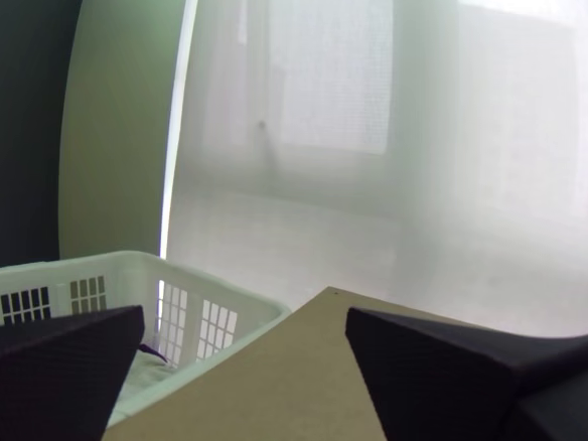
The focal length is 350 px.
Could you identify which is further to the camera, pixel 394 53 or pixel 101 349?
pixel 394 53

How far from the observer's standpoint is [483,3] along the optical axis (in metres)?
0.47

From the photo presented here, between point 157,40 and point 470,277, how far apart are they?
34.48 inches

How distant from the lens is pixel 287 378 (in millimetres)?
327

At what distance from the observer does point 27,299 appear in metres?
0.47

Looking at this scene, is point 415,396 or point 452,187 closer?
point 415,396

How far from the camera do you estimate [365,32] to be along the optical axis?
56.8cm

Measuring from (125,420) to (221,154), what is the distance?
581 mm

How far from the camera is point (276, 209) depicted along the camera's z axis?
2.226ft

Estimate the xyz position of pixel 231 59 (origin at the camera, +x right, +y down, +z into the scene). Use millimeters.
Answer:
(-126, -347, 682)

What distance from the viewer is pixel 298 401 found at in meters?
0.29

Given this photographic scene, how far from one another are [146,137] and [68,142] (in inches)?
15.25

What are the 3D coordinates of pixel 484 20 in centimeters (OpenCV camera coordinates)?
(35.6, -35.2, 47.8)

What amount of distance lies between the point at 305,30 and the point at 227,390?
62.7cm

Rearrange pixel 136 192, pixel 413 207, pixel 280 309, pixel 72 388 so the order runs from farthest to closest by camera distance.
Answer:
1. pixel 136 192
2. pixel 413 207
3. pixel 280 309
4. pixel 72 388

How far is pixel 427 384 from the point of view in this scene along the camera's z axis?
68 millimetres

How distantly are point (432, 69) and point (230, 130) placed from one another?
0.42 m

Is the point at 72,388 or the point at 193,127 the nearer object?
the point at 72,388

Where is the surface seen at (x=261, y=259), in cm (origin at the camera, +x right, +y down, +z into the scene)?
(-6.6, 7.9, 70.2)

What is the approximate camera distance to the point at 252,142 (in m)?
0.68

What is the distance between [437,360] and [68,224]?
119.1 cm

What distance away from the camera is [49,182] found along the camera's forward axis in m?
0.95

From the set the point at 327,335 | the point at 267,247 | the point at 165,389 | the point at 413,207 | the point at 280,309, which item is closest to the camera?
the point at 165,389
